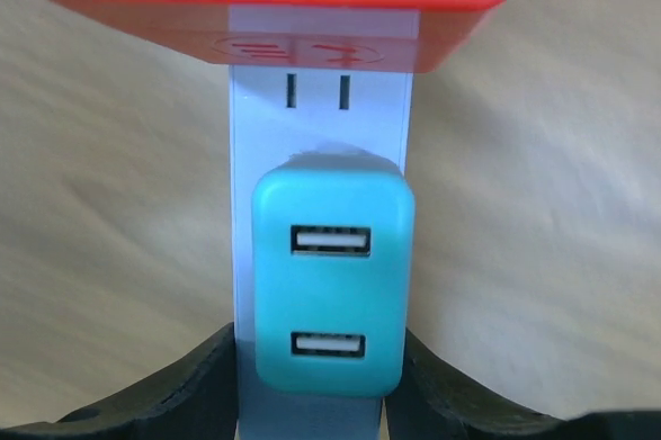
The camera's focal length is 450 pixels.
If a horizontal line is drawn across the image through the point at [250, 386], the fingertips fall above it.
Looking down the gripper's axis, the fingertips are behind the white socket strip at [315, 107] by 0.8 inches.
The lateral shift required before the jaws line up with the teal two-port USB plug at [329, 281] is 0.2 inches to the right.
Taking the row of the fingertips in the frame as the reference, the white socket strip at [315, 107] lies above it.
